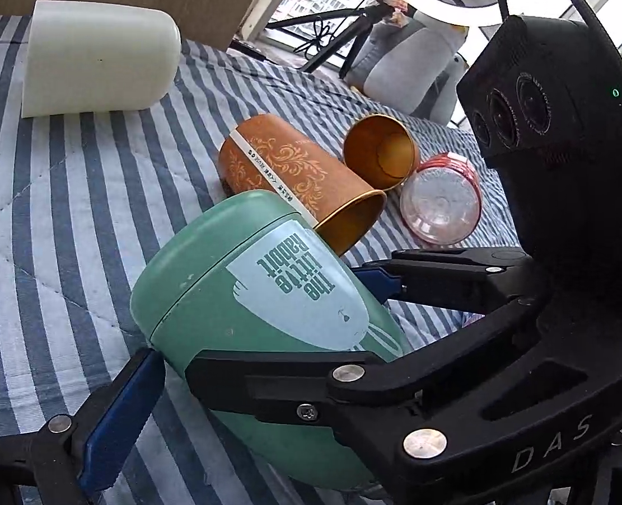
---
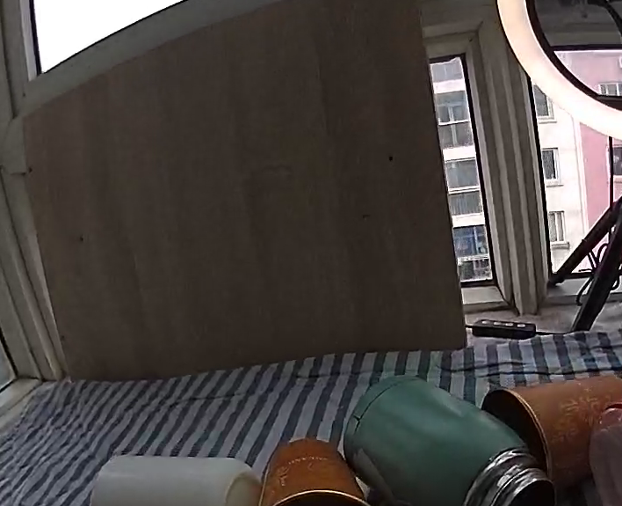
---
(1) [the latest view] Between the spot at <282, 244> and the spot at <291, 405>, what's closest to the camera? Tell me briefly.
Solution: The spot at <291, 405> is closer to the camera.
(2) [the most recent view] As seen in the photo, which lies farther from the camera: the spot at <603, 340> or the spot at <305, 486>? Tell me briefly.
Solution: The spot at <603, 340>, it's more distant.
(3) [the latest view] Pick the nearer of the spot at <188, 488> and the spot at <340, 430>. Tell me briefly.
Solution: The spot at <188, 488>, by the look of it.
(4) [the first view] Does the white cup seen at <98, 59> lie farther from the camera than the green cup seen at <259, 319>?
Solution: Yep
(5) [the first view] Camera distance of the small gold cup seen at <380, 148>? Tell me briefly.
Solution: Around 33.5 cm.
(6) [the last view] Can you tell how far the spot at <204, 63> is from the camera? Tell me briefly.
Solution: Depth: 60.0 cm.
